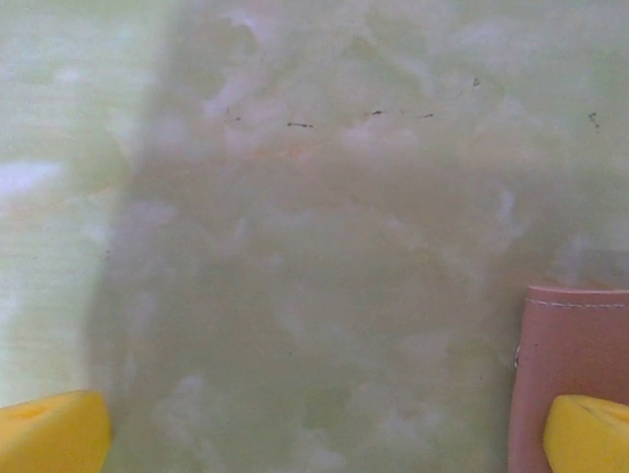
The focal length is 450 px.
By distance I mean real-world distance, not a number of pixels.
**Question:** Distance, the spot at pixel x=583, y=387 to the spot at pixel x=577, y=189?
**Answer:** 4.4 centimetres

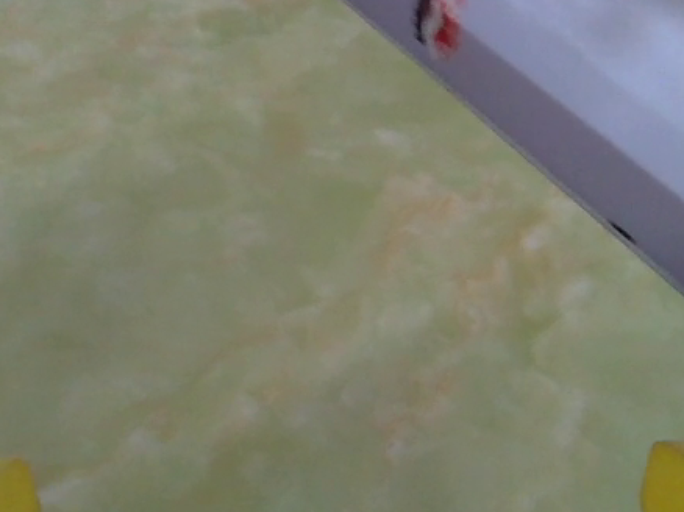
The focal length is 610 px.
**Question:** Distance, the spot at pixel x=158, y=398 to the spot at pixel x=308, y=33?
**Answer:** 19.8 centimetres

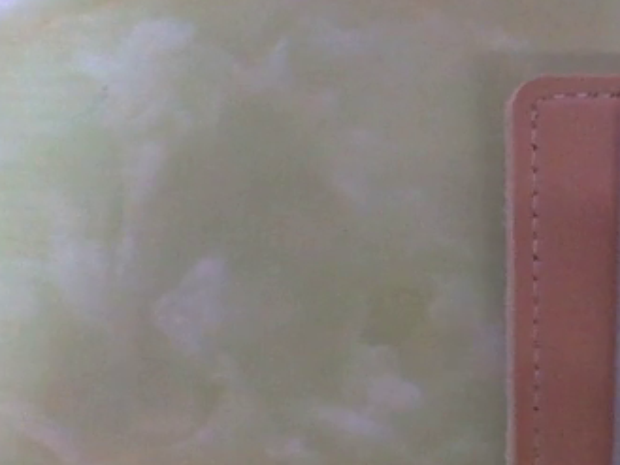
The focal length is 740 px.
**Question:** Distance, the spot at pixel x=249, y=413 to the spot at pixel x=44, y=102?
**Answer:** 5.9 centimetres

